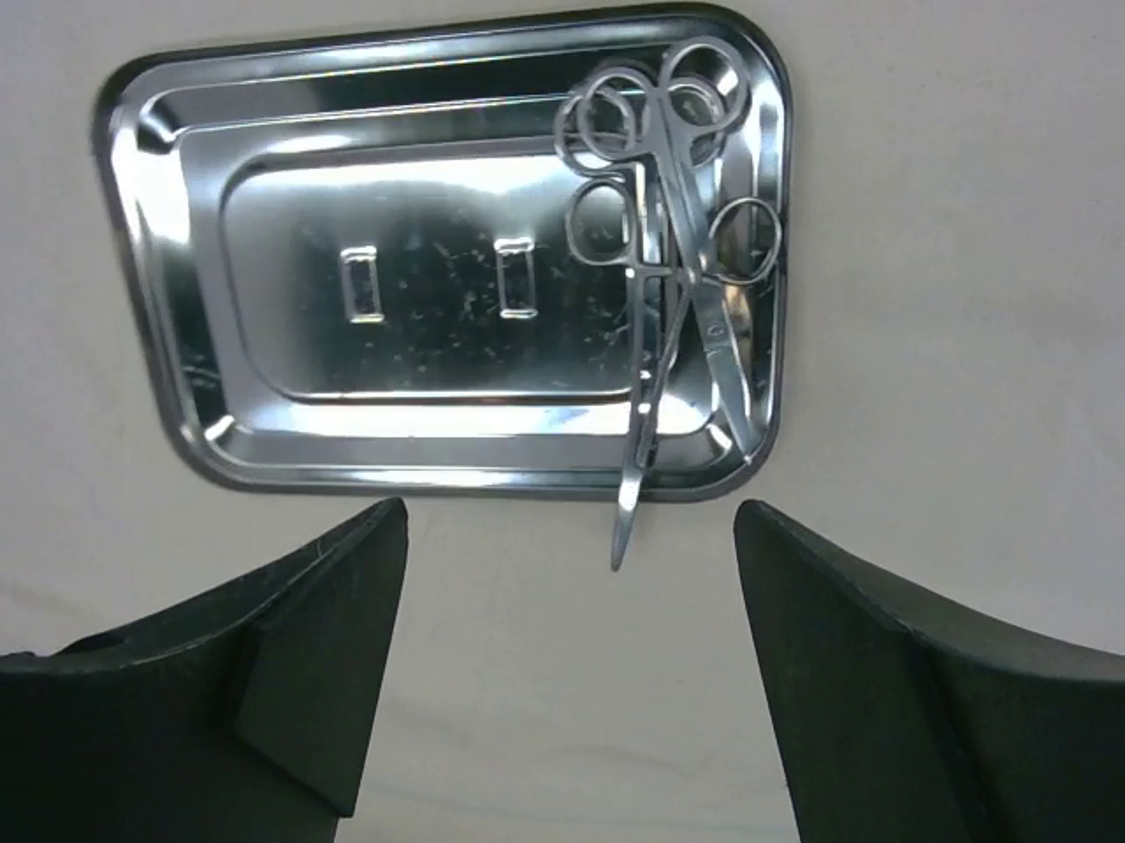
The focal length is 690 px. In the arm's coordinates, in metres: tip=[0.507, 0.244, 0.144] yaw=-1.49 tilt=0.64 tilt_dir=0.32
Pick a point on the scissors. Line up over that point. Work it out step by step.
Scissors: pixel (658, 136)
Going straight down, the gripper lands at: (625, 403)
Offset right in the picture ≈ 0.009 m
Offset up in the picture ≈ 0.091 m
Picture right, in the arm's axes = (cos(yaw), sin(yaw)) = (cos(-1.49), sin(-1.49)) = (0.081, -0.997)
Picture up, in the arm's axes = (-sin(yaw), cos(yaw)) = (0.997, 0.081)
Move = offset right · picture right + offset up · picture up = 0.009 · (0.081, -0.997) + 0.091 · (0.997, 0.081) = (0.091, -0.002) m
Goal = tip + move = (0.507, 0.244) + (0.091, -0.002) = (0.598, 0.242) m
Length of the move = √(0.091² + (-0.002)²) = 0.091 m
Lined up to begin with (within 0.02 m)? 0.091 ≥ 0.02, so no
